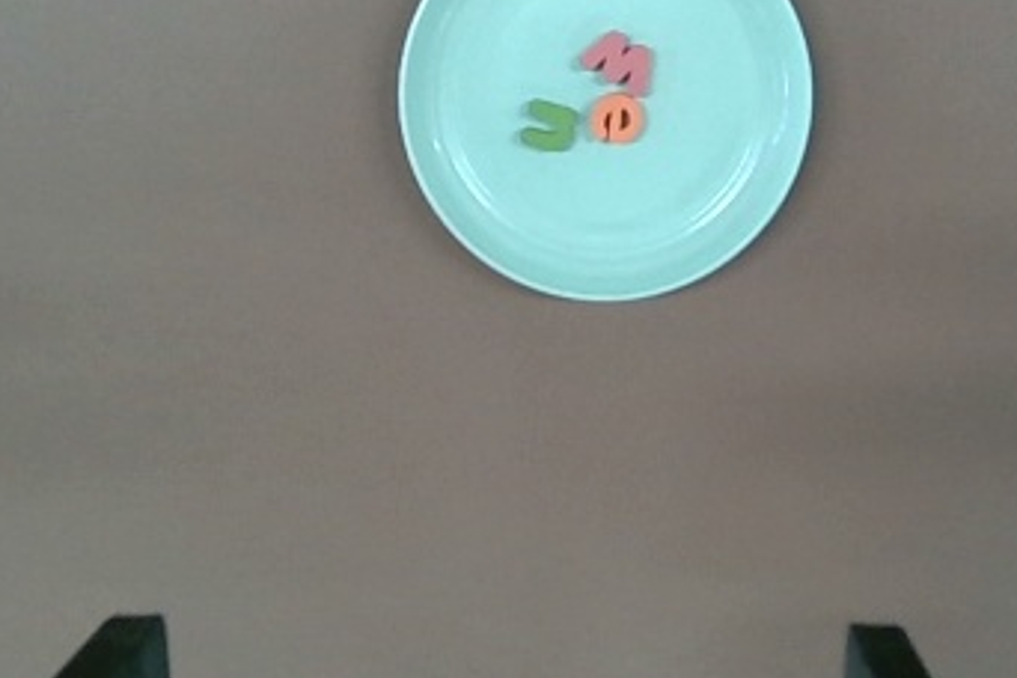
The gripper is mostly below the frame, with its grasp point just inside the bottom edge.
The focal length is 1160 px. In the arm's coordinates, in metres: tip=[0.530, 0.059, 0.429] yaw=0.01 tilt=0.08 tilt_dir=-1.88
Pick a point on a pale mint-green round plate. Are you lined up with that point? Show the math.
Pale mint-green round plate: at (596, 218)
Going straight down, the gripper lands at: (585, 183)
Offset right in the image ≈ 0.005 m
Offset up in the image ≈ -0.018 m
Image right, in the arm's axes = (cos(yaw), sin(yaw)) = (cos(0.01), sin(0.01)) = (1.000, 0.010)
Image up, in the arm's axes = (-sin(yaw), cos(yaw)) = (-0.010, 1.000)
Move = offset right × image right + offset up × image up = 0.005 × (1.000, 0.010) + (-0.018) × (-0.010, 1.000) = (0.005, -0.018) m
New position = tip + move = (0.530, 0.059) + (0.005, -0.018) = (0.535, 0.041) m
Length of the move = √(0.005² + (-0.018)²) = 0.019 m
Lined up (within 0.02 m)? 0.019 < 0.02, so yes
